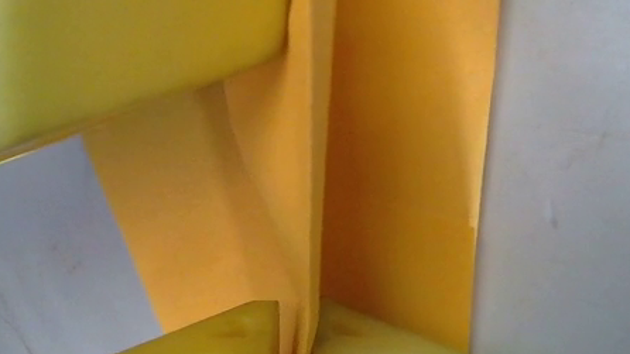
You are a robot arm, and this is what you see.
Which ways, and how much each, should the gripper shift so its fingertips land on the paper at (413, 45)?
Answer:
Move the gripper 1.7 cm to the right, 4.7 cm up and 0.9 cm forward.
